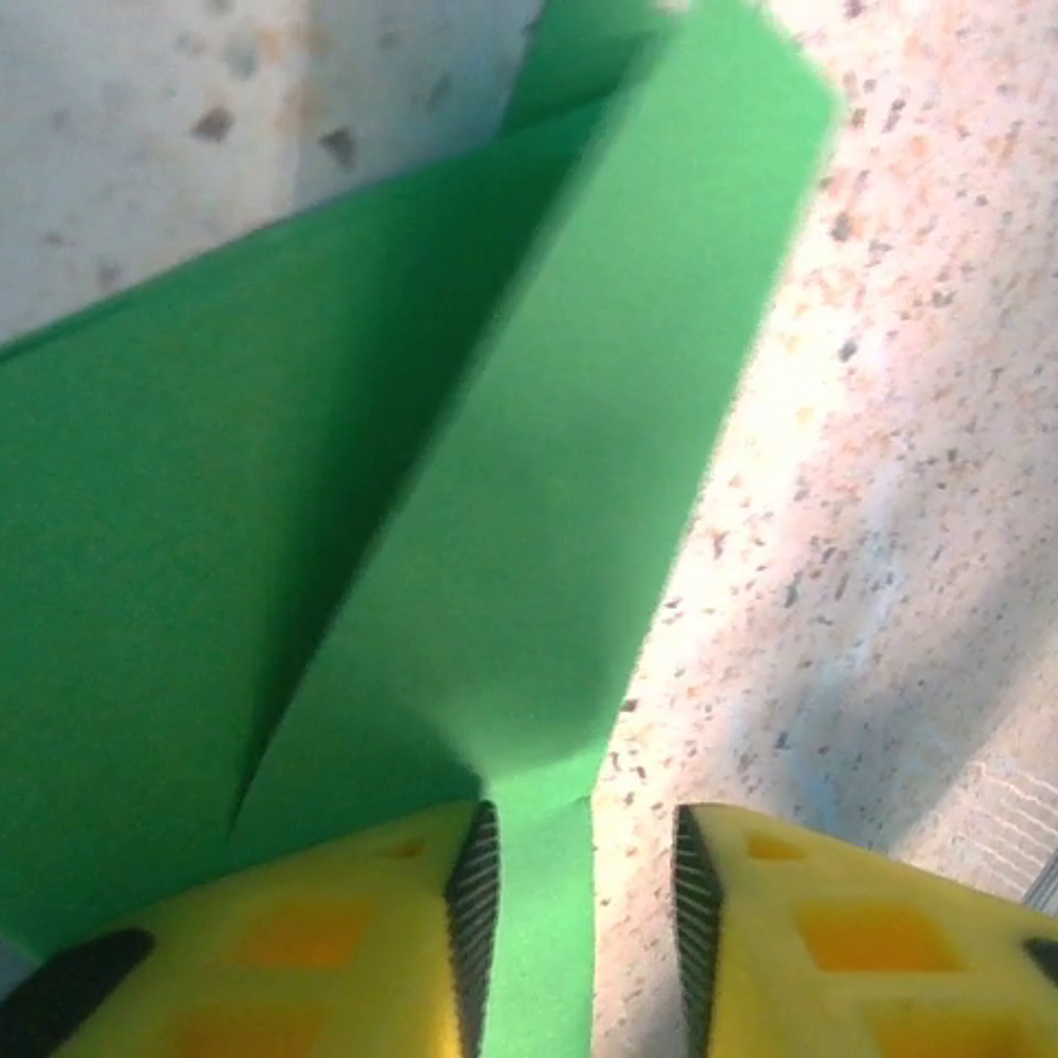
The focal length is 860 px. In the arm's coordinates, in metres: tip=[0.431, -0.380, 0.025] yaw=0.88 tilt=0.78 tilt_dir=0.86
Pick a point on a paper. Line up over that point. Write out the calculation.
Paper: pixel (530, 508)
Going straight down, the gripper lands at: (550, 816)
Error right in the picture ≈ -0.002 m
Error up in the picture ≈ 0.040 m
Picture right, in the arm's axes = (cos(yaw), sin(yaw)) = (cos(0.88), sin(0.88)) = (0.637, 0.771)
Picture up, in the arm's axes = (-sin(yaw), cos(yaw)) = (-0.771, 0.637)
Move = error right × picture right + error up × picture up = -0.002 × (0.637, 0.771) + 0.040 × (-0.771, 0.637) = (-0.032, 0.024) m
Goal = tip + move = (0.431, -0.380) + (-0.032, 0.024) = (0.399, -0.356) m
Distance to move = √((-0.032)² + 0.024²) = 0.040 m
Lined up before the move (within 0.02 m)? 0.040 ≥ 0.02, so no
